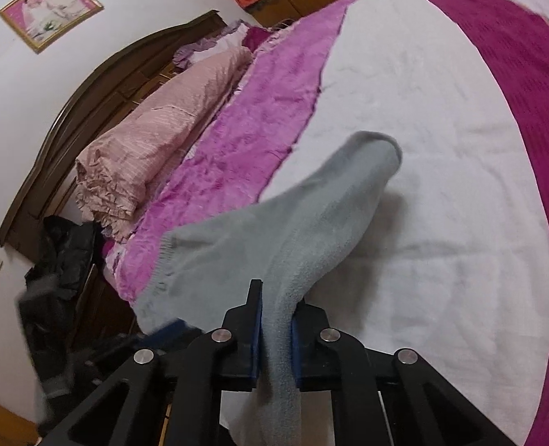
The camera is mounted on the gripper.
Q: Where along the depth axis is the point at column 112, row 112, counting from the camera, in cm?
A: 104.5 centimeters
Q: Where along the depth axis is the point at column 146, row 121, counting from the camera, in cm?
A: 67.0 centimeters
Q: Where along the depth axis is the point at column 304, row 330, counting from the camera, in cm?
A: 8.4 centimeters
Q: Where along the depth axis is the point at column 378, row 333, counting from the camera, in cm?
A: 13.4 centimeters
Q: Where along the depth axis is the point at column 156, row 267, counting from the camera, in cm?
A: 31.7 centimeters
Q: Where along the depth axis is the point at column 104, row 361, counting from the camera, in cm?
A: 16.3 centimeters
